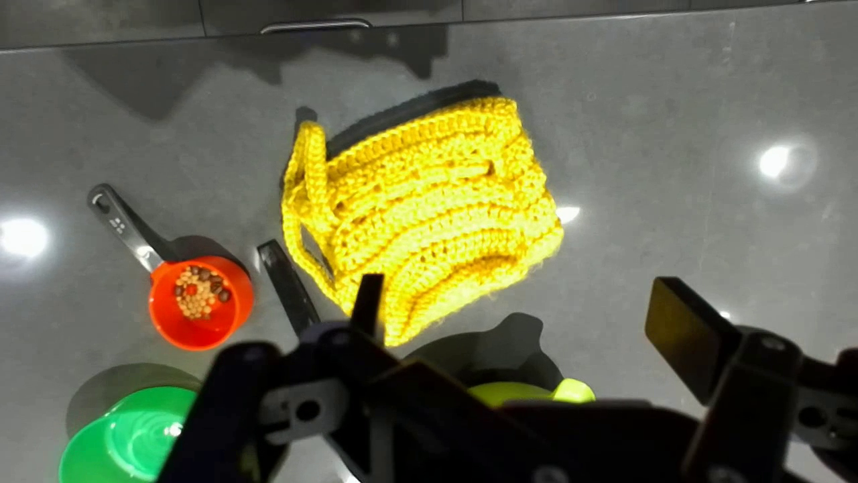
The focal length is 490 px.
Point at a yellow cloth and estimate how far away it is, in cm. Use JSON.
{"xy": [424, 210], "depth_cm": 33.9}
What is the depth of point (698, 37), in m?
0.369
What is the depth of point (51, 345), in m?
0.370
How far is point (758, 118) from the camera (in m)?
0.398
